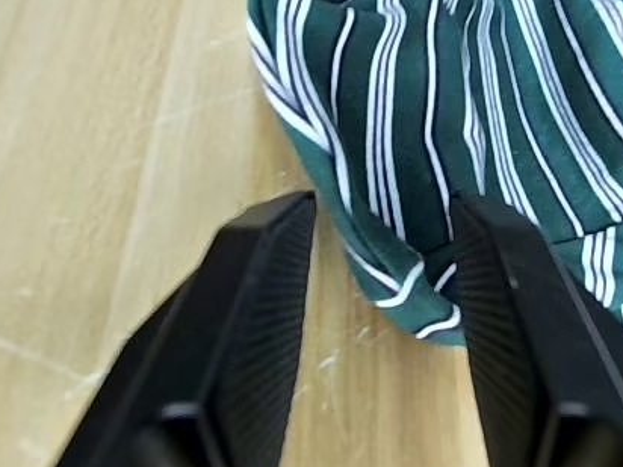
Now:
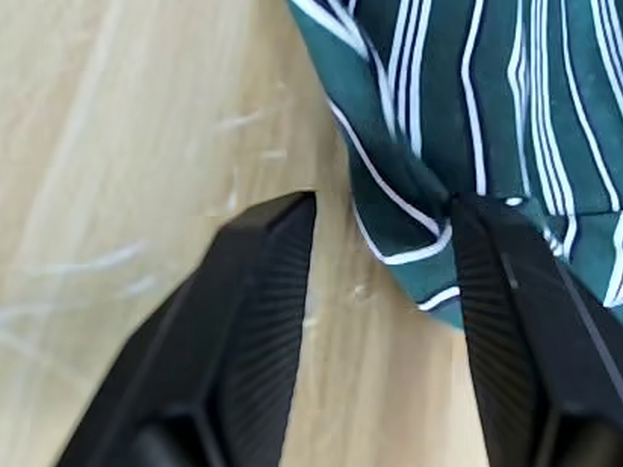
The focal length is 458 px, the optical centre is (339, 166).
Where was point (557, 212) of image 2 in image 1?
hidden
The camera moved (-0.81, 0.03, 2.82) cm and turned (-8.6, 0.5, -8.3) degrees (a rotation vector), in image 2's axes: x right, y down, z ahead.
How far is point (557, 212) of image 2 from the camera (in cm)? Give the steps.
In image 1: hidden, so can't triangulate
Depth ≈ 14.9 cm
